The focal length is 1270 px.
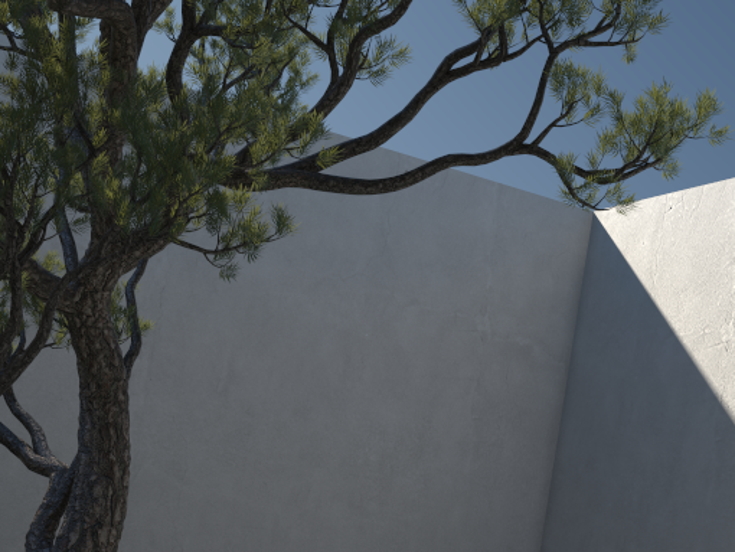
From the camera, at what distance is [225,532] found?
6126 mm

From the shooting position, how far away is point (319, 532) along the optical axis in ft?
20.8

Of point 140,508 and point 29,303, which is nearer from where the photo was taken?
point 29,303

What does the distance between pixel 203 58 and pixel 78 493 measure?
1.38 meters

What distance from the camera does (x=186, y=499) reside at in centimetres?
607

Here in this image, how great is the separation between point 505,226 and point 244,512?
2.09 m

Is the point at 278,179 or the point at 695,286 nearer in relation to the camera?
the point at 278,179

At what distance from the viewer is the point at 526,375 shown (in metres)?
6.91

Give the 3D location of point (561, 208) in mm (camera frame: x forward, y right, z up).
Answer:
(7099, 1064, 367)

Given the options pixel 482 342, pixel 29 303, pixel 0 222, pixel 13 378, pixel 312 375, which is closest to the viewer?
pixel 13 378

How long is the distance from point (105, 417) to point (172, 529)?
10.2ft

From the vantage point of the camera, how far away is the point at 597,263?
7.03 m

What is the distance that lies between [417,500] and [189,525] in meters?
1.23

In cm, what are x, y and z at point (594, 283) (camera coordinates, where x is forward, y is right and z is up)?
(700, 124, -4)

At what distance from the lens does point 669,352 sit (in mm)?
6249

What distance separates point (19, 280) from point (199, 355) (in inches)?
144

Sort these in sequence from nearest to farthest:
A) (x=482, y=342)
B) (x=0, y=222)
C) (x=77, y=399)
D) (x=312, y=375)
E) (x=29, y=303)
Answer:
(x=0, y=222) → (x=29, y=303) → (x=77, y=399) → (x=312, y=375) → (x=482, y=342)

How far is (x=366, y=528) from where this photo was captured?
644 centimetres

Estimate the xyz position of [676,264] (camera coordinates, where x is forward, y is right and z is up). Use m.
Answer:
(6.37, 1.54, 0.06)

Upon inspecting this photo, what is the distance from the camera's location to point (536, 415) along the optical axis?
6918mm

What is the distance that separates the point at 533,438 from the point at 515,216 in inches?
47.3

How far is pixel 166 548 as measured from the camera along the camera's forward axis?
5999 millimetres

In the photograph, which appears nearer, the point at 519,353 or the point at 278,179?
the point at 278,179
